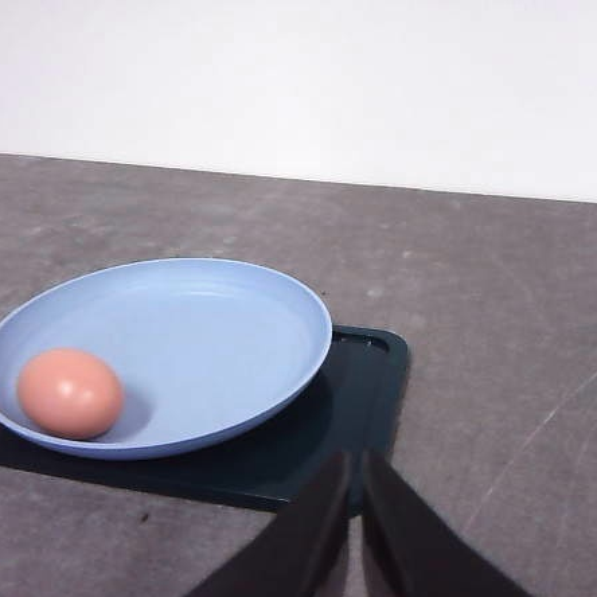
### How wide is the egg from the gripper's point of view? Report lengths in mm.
53 millimetres

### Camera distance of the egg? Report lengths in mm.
298 millimetres

